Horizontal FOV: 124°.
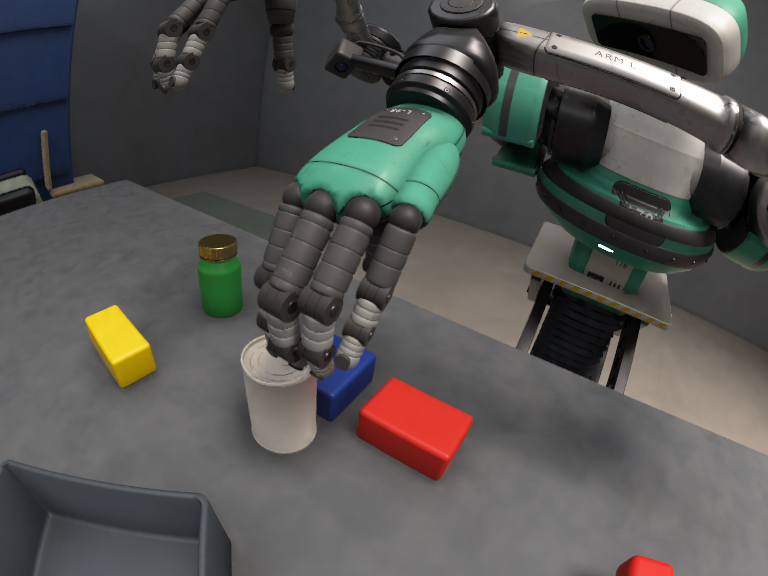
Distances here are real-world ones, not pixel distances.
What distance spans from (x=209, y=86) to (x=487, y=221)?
3.891 m

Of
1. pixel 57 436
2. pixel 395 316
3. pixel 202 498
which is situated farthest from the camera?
pixel 395 316

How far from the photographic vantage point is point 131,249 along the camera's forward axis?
0.570 m

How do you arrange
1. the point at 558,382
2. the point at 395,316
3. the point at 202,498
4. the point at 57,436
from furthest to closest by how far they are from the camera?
the point at 395,316
the point at 558,382
the point at 57,436
the point at 202,498

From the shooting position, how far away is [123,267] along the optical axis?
1.667 feet

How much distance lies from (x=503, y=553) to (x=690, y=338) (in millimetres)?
3118

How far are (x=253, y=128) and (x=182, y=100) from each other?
1.297 metres

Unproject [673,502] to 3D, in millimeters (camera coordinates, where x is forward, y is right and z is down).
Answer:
(242, 313, 232)

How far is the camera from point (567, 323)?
23.68 inches

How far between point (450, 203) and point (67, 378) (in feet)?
12.158

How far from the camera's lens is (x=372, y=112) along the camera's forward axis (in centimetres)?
376.7

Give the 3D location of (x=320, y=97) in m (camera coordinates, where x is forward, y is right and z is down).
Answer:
(4.051, -0.812, -2.436)

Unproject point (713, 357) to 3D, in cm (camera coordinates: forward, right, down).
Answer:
(192.5, 261.9, 55.3)

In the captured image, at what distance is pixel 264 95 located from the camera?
452.0 centimetres

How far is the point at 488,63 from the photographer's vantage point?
182 millimetres

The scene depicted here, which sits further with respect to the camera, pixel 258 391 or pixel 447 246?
pixel 447 246

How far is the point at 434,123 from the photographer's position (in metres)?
0.179

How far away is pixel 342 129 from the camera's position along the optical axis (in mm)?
4057

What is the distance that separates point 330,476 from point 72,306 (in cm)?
45.7

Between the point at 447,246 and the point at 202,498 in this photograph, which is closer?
the point at 202,498

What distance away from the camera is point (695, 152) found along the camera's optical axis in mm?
313

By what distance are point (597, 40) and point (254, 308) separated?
614 mm

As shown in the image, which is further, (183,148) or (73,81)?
(183,148)
